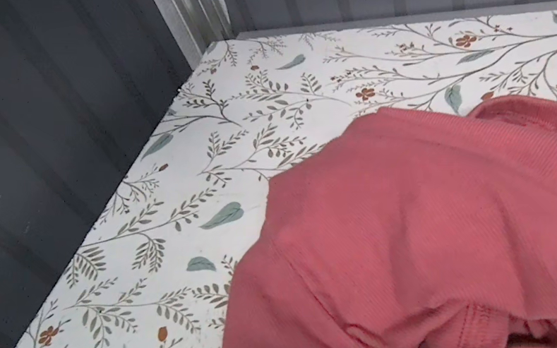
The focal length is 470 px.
### When you look at this picture and think about how far things are from the camera, which would you say is nearer, the spot at pixel (382,153) or the spot at pixel (8,86)?
The spot at pixel (382,153), by the look of it.

### What's the z-distance of the spot at pixel (466,55) from the camera?
That's 14.6 inches.

### Of the spot at pixel (407,94) and the spot at pixel (440,178), which has the smaller depth?
The spot at pixel (440,178) is in front.

### depth check: the spot at pixel (81,71) beyond the spot at pixel (513,87)?
yes

### How much is the distance from the spot at pixel (513,87) to the spot at pixel (81,71)?
That's roughly 13.6 inches.

### In the actual world, the spot at pixel (8,86) is how far from the spot at pixel (407,94)?
Best guess: 11.3 inches.

